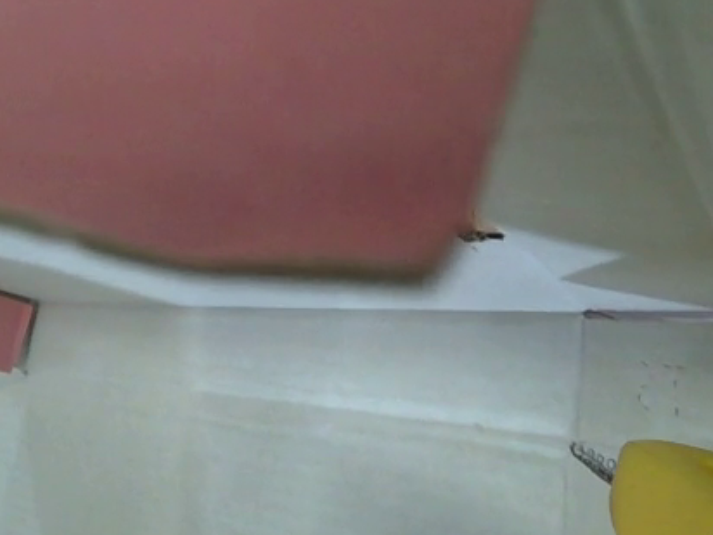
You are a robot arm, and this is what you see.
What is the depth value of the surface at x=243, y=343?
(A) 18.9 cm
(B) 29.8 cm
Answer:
(A)
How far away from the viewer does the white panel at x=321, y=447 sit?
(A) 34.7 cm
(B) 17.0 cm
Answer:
(B)
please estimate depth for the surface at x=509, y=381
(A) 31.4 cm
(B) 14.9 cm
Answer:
(B)
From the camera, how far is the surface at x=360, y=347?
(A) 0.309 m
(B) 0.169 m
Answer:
(B)
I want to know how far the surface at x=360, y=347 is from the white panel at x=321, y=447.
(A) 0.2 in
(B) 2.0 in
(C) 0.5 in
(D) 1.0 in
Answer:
(D)
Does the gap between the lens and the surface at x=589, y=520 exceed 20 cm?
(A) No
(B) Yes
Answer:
(A)
